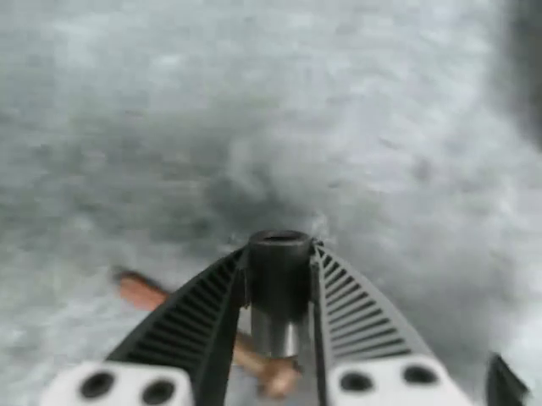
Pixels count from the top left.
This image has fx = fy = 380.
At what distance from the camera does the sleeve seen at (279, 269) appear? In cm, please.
11.1 cm
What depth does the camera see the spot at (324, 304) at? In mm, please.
96 mm
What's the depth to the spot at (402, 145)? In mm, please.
144 mm
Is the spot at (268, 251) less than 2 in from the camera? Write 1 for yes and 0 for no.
0
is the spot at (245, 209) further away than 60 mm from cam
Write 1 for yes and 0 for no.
1
